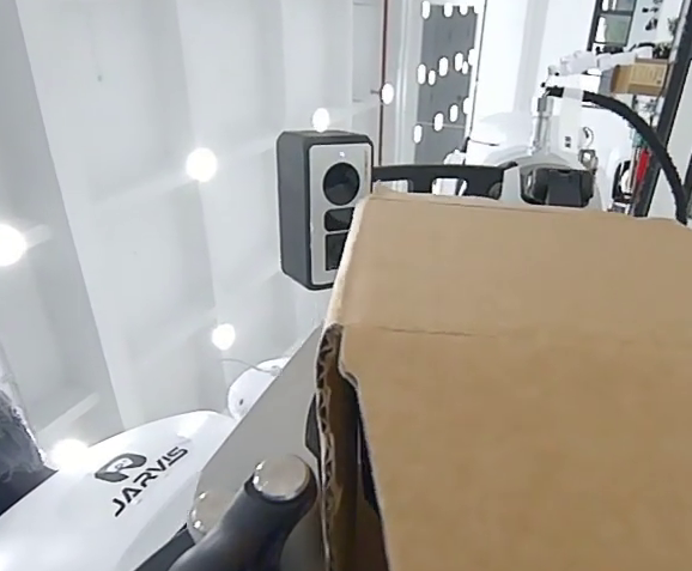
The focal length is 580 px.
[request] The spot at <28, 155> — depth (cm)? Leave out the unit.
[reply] 395.3
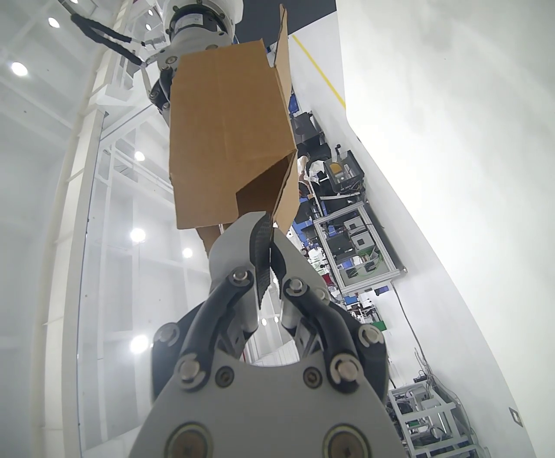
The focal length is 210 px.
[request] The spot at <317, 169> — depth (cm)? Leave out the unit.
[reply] 336.3
